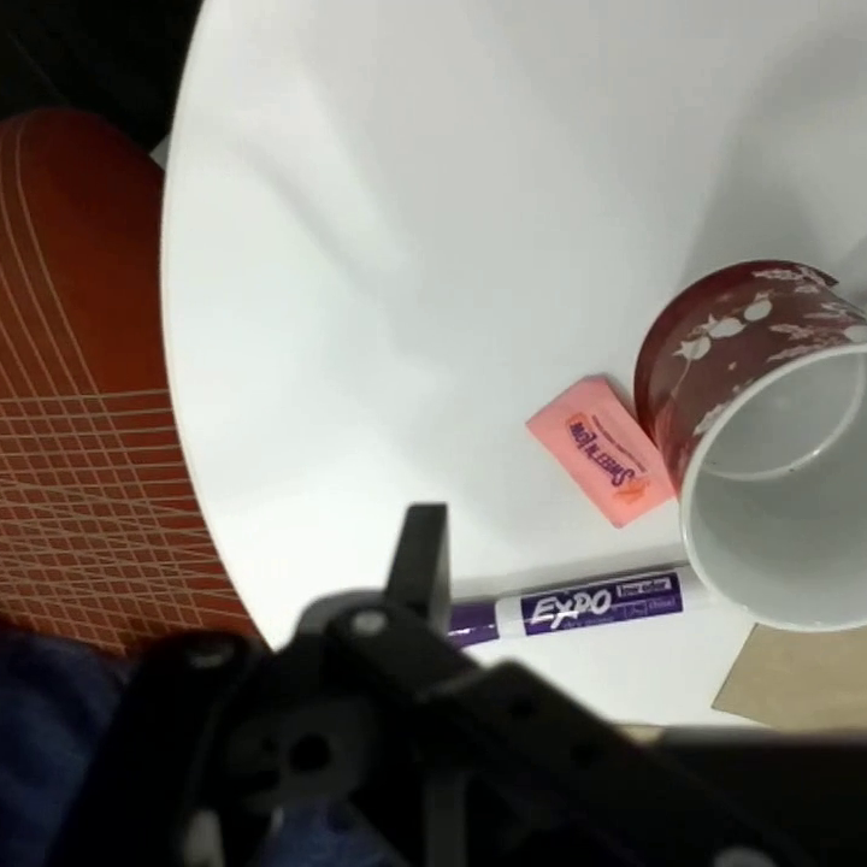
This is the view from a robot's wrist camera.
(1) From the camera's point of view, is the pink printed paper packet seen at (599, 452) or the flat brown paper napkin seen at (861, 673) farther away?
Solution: The flat brown paper napkin.
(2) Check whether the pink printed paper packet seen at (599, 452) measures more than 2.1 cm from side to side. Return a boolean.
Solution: True
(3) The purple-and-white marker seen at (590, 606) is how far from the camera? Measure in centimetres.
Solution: ~35.5 cm.
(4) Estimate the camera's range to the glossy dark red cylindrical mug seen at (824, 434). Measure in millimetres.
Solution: ~341 mm.
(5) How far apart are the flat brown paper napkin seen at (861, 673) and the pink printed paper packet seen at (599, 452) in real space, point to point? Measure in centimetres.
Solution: ~16.9 cm.
